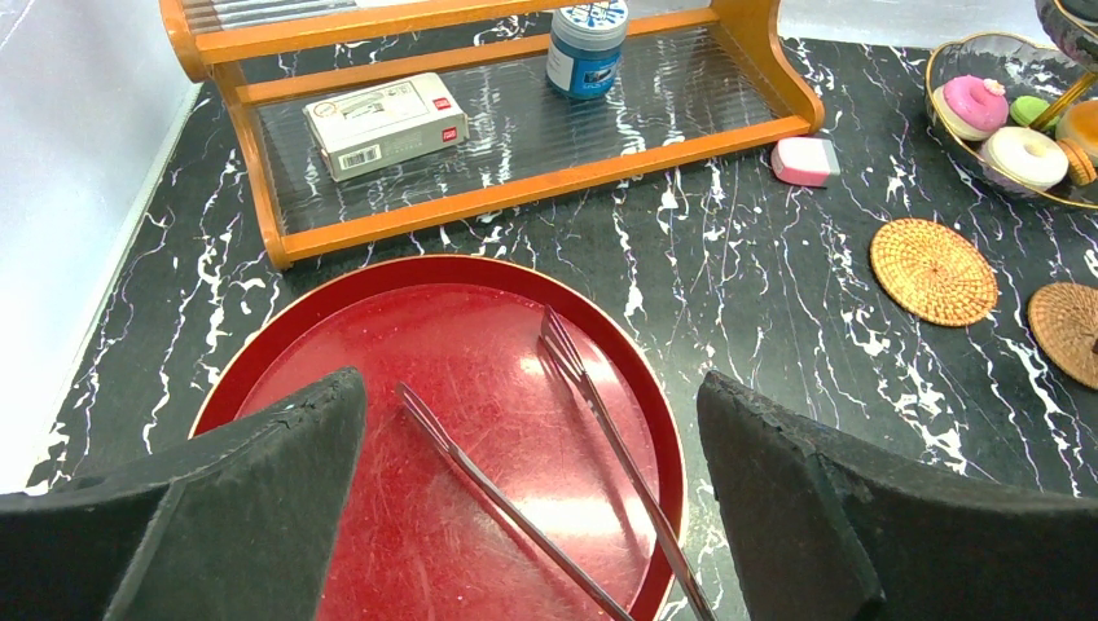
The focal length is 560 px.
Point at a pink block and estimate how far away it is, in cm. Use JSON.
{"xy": [803, 161], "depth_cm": 49.5}
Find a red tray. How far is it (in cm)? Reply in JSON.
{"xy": [324, 312], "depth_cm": 39.5}
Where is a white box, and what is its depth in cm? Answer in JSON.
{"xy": [387, 123], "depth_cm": 43.1}
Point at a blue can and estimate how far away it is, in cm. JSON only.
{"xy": [583, 44], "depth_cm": 46.6}
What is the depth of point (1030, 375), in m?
0.433
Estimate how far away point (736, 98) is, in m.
0.554
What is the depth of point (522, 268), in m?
0.406
